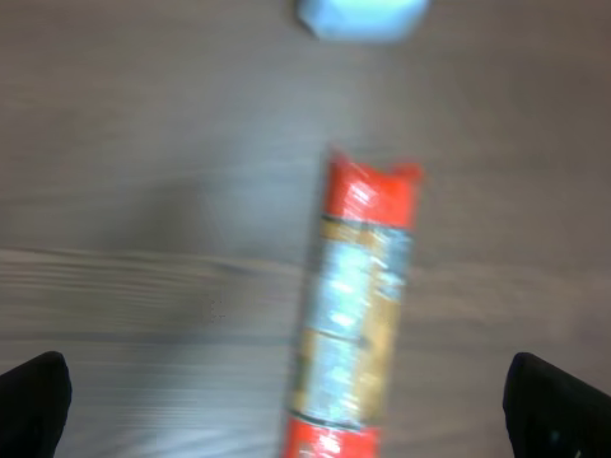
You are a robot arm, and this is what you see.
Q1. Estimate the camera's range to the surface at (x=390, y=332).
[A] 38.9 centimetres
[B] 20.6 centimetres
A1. [A]

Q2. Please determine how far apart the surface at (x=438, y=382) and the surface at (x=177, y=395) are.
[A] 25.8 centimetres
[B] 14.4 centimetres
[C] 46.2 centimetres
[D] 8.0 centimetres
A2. [A]

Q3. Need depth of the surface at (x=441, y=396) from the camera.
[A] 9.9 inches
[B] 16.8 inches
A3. [B]

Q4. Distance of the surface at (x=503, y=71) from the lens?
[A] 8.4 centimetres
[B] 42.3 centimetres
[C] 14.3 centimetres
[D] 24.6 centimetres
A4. [B]

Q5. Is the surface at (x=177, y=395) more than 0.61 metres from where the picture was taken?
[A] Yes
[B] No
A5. [B]

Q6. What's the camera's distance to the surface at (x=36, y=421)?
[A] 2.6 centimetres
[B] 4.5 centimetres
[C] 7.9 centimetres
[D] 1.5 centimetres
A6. [C]

